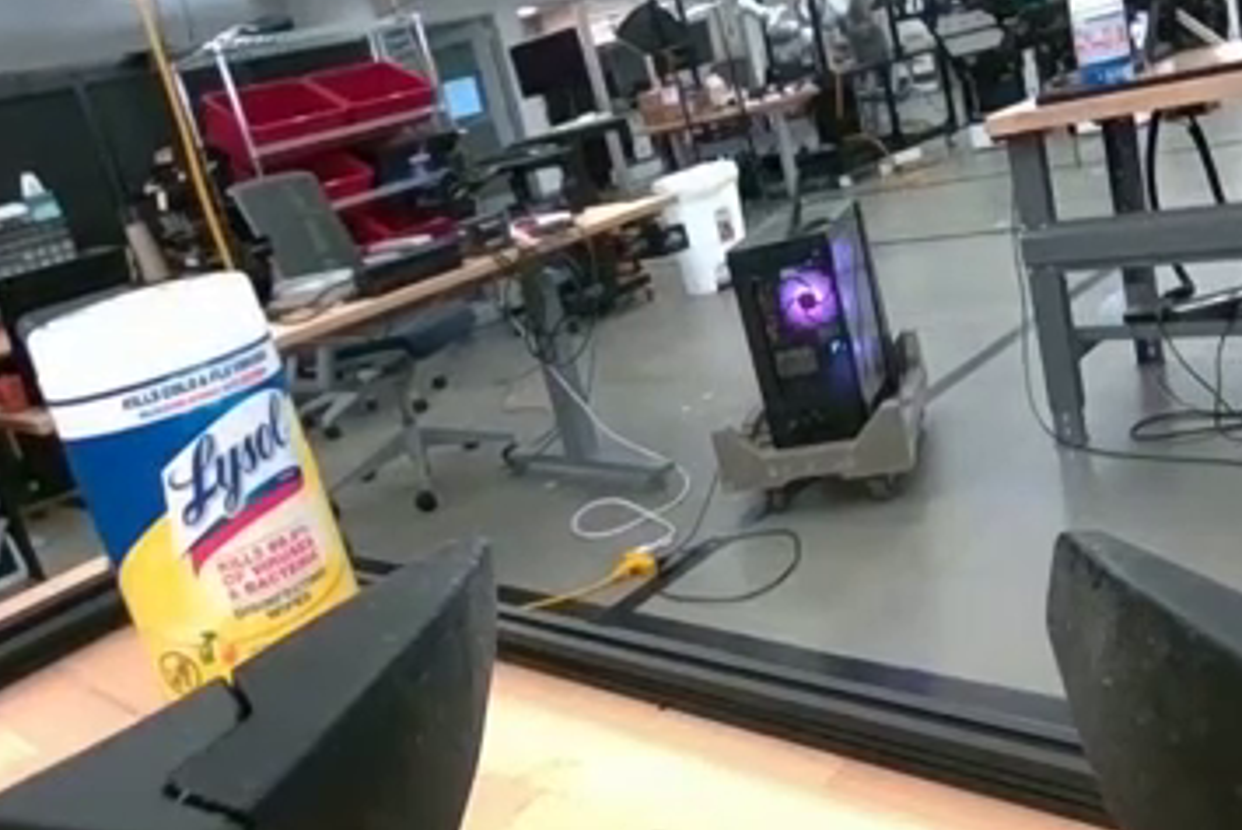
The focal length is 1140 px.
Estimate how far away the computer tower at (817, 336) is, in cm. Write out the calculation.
Actual size ≈ 48.6 cm
Opposite edges: (793, 232), (841, 440)
Size in the image = √((841 - 793)² + (440 - 232)²) = 213 px
Distance = focal length × actual size / size in the image = 1140 × 48.6 / 213 = 260.1 cm
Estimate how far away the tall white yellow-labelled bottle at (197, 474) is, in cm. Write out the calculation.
Actual size ≈ 9.8 cm
Opposite edges: (92, 515), (301, 435)
Size in the image = √((301 - 92)² + (515 - 435)²) = 224 px
Distance = focal length × actual size / size in the image = 1140 × 9.8 / 224 = 49.9 cm
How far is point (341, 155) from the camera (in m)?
4.787
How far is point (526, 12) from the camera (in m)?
4.915
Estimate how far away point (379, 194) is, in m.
4.723
